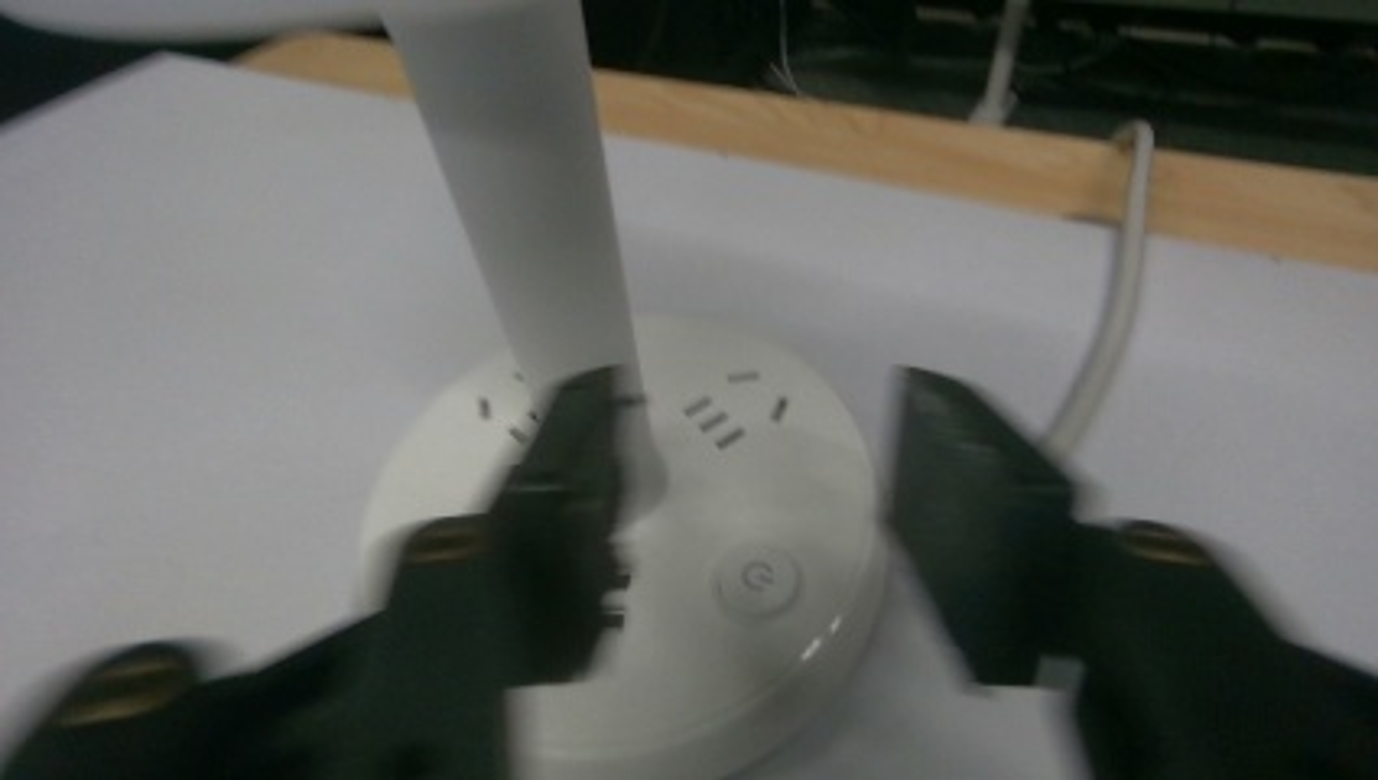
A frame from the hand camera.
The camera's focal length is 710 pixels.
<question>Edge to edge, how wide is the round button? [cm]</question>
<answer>1.6cm wide.</answer>
